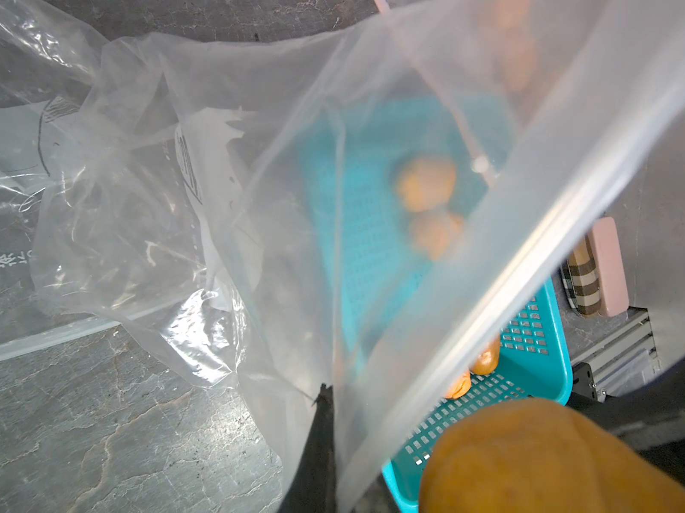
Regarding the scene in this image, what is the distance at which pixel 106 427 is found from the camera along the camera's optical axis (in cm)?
27.2

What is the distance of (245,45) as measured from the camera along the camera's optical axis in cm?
32.6

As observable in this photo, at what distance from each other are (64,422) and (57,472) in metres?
0.039

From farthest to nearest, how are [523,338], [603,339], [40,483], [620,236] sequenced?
[620,236] → [603,339] → [523,338] → [40,483]

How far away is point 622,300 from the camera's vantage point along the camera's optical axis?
524 millimetres

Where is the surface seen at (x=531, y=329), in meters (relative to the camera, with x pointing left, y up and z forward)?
(-0.236, -0.085, 0.365)

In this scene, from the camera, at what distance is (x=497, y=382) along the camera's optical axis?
0.372 metres

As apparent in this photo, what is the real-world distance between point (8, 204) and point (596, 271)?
772 mm

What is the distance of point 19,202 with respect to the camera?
0.248 meters

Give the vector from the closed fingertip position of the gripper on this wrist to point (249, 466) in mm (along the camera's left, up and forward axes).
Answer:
(100, -164, 219)

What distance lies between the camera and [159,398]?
0.287m

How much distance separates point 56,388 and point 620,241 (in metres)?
0.918

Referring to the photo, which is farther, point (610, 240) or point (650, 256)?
point (650, 256)

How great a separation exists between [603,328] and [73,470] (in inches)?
30.66

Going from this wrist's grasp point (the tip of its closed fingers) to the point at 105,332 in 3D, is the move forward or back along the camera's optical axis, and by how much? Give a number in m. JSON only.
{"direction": "forward", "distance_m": 0.175}

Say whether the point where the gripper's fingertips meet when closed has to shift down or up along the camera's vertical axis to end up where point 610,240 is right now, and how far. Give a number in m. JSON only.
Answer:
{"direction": "up", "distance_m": 0.074}

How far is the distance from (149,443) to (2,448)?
10.9 cm

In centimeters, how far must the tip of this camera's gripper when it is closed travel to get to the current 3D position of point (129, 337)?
27.6

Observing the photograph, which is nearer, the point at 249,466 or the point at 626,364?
the point at 249,466

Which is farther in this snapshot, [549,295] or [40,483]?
[549,295]

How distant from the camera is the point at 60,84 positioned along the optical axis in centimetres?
26.0

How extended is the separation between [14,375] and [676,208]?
949 mm

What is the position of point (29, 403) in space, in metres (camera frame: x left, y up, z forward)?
(0.274, -0.120, 0.253)

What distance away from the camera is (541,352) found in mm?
361

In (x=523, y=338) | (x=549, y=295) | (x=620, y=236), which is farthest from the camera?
(x=620, y=236)

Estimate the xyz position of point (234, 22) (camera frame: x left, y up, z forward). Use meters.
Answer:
(0.125, 0.255, 0.323)

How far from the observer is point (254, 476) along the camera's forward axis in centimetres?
31.7
